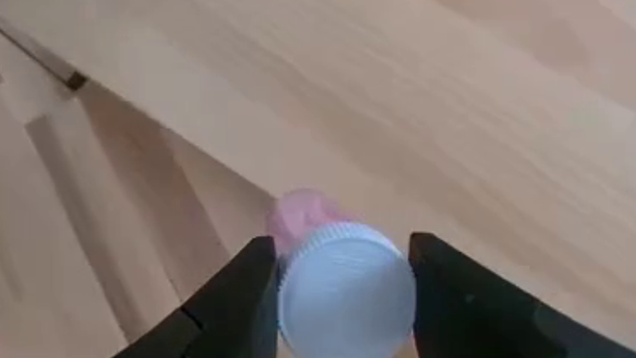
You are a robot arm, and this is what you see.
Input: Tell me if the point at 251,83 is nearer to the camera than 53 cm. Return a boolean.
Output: true
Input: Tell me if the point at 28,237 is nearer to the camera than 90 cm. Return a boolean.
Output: true
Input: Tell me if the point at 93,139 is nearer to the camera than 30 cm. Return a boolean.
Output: false
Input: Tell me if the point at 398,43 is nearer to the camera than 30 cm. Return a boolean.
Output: true
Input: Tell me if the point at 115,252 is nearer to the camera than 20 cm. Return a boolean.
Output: false
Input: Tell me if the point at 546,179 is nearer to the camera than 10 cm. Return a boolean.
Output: false
